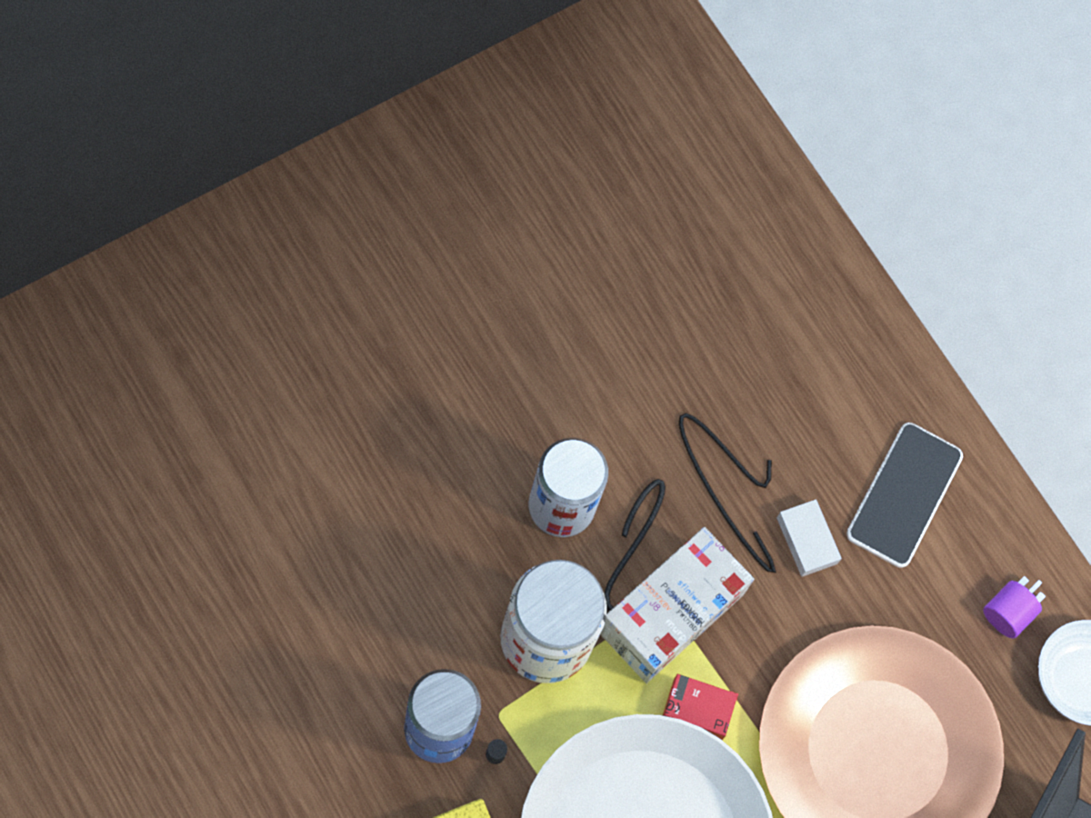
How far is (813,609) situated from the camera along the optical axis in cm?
226.1

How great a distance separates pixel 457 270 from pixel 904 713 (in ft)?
2.060

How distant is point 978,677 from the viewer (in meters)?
2.254

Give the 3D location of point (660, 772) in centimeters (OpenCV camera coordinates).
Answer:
(11.0, 34.6, 219.1)

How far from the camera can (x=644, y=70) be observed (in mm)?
2435

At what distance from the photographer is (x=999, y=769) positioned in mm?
2205

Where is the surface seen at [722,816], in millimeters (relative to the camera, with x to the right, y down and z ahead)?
(168, 387, 2183)

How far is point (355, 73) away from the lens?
7.528 feet

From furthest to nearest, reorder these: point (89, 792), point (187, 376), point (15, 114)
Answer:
point (187, 376) > point (89, 792) > point (15, 114)

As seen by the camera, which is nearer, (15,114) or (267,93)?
(15,114)

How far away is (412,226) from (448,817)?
61.0cm

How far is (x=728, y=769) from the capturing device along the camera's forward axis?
217.2cm

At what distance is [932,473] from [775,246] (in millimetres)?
287

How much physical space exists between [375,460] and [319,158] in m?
0.331

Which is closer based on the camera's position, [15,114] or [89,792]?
[15,114]

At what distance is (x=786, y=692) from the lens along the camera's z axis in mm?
2215

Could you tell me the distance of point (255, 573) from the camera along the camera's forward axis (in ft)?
7.295
